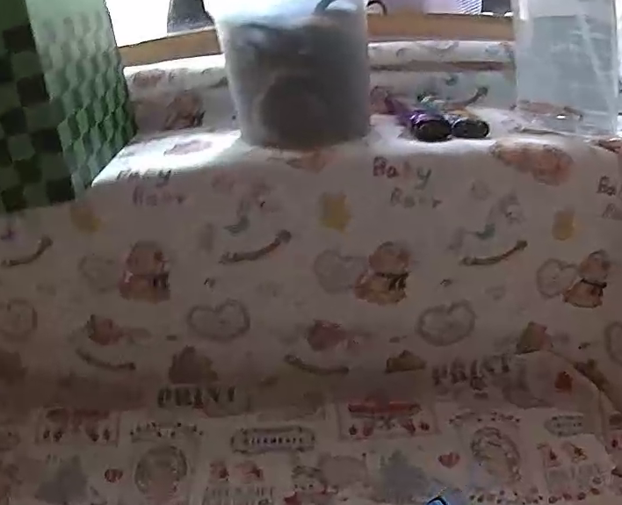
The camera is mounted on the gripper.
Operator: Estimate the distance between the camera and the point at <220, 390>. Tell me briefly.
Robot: Its depth is about 0.316 m.
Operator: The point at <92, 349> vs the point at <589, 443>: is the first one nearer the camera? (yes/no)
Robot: No.
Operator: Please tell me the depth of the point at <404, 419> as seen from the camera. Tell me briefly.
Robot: The camera is 0.279 m from the point at <404, 419>.
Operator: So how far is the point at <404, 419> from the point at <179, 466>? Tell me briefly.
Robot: Straight line: 0.123 m.
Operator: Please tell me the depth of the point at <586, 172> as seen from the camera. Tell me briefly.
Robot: Close to 0.272 m.
